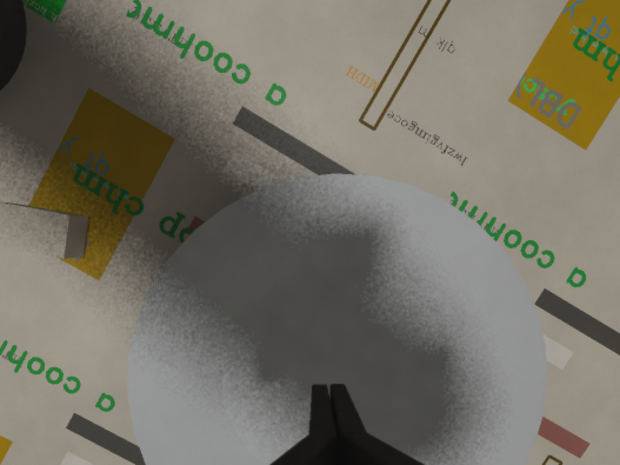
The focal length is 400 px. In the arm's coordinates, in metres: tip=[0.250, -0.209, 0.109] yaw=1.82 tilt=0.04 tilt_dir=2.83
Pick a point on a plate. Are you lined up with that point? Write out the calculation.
Plate: at (330, 317)
Spot straight below the gripper: (310, 331)
Offset right in the image ~ 0.011 m
Offset up in the image ~ 0.008 m
Image right, in the arm's axes = (cos(yaw), sin(yaw)) = (cos(1.82), sin(1.82)) = (-0.247, 0.969)
Image up, in the arm's axes = (-sin(yaw), cos(yaw)) = (-0.969, -0.247)
Move = offset right * image right + offset up * image up = 0.011 * (-0.247, 0.969) + 0.008 * (-0.969, -0.247) = (-0.010, 0.009) m
Goal = tip + move = (0.250, -0.209) + (-0.010, 0.009) = (0.240, -0.200) m
Length of the move = sqrt((-0.010)**2 + 0.009**2) = 0.013 m
Lined up (within 0.02 m)? 0.013 < 0.02, so yes
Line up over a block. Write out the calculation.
Block: at (38, 230)
Spot straight below the gripper: (310, 331)
Offset right in the image ~ -0.143 m
Offset up in the image ~ 0.061 m
Image right, in the arm's axes = (cos(yaw), sin(yaw)) = (cos(1.82), sin(1.82)) = (-0.247, 0.969)
Image up, in the arm's axes = (-sin(yaw), cos(yaw)) = (-0.969, -0.247)
Move = offset right * image right + offset up * image up = -0.143 * (-0.247, 0.969) + 0.061 * (-0.969, -0.247) = (-0.024, -0.154) m
Goal = tip + move = (0.250, -0.209) + (-0.024, -0.154) = (0.226, -0.363) m
Length of the move = sqrt((-0.024)**2 + (-0.154)**2) = 0.156 m
Already lined up (within 0.02 m)? 0.156 >= 0.02, so no
